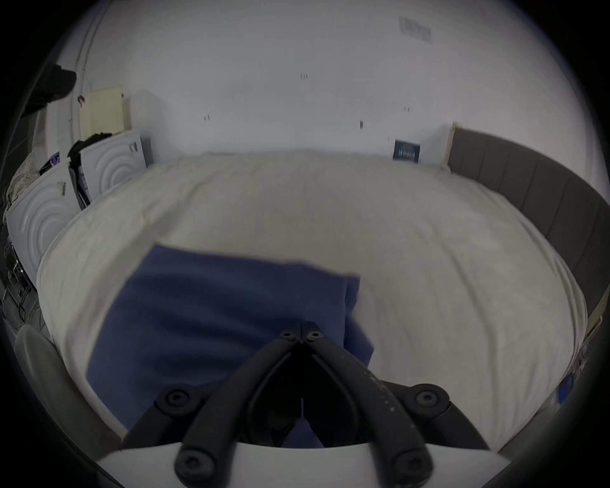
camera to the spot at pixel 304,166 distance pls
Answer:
approximately 21.7 inches
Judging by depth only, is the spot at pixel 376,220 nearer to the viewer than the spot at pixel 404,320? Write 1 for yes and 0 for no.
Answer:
0
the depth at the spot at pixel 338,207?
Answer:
approximately 12.6 inches
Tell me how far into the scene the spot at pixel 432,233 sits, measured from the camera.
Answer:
approximately 10.6 inches
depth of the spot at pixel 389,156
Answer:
approximately 37.7 inches
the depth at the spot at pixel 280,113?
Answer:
approximately 34.3 inches
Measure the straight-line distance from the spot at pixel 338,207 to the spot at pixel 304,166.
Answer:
approximately 11.9 inches
